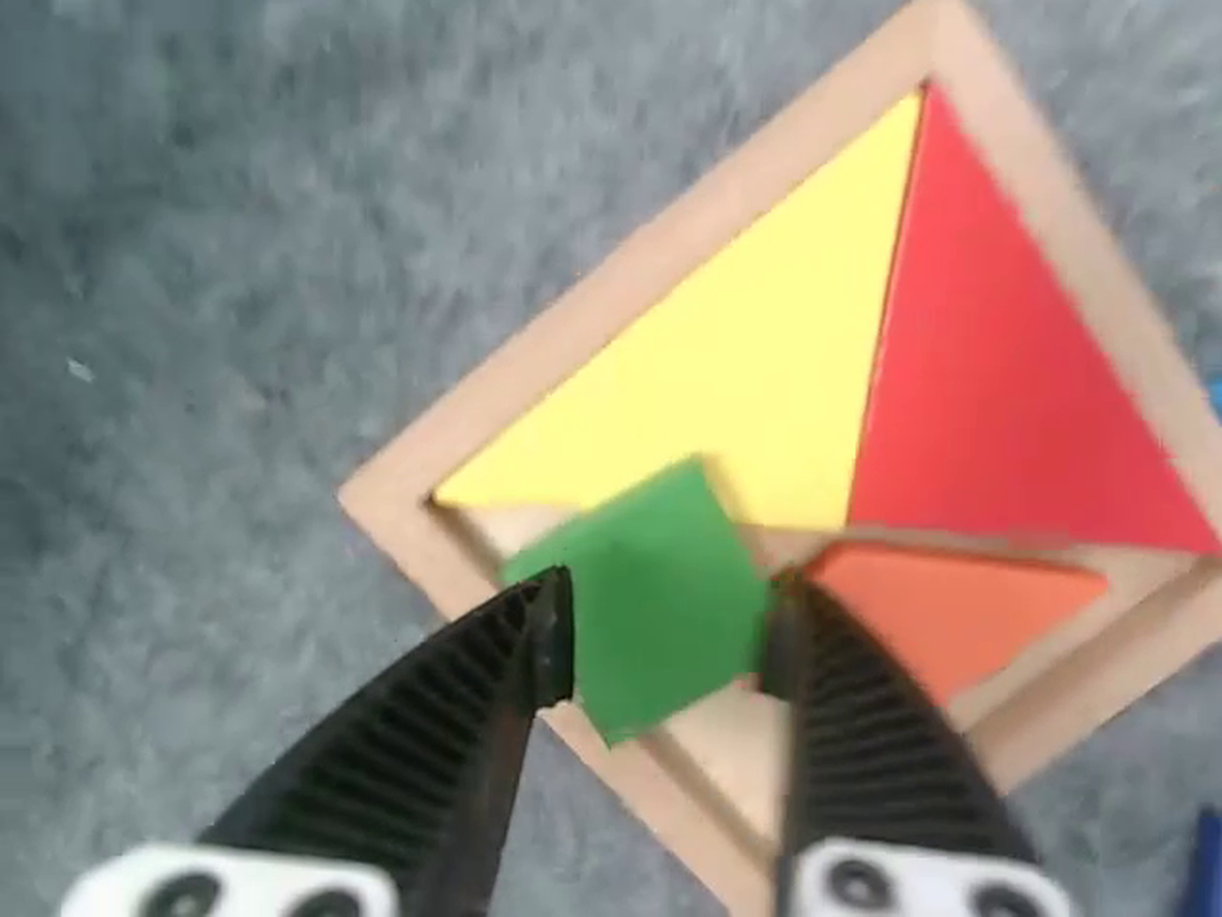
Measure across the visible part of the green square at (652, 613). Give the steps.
Actual span ~ 3.6 cm
Edges: (594, 506), (699, 697)
Span in pixels = sqrt((699 - 594)**2 + (697 - 506)**2) = 218 px
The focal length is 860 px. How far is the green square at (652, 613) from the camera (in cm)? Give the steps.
Depth = focal length * actual span / span in pixels = 860 * 3.6 / 218 = 14.2 cm
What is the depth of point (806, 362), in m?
0.14
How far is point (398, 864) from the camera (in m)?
0.08
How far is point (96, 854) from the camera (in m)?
0.16
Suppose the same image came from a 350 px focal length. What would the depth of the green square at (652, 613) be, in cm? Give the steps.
Depth = focal length * actual span / span in pixels = 350 * 3.6 / 218 = 5.8 cm
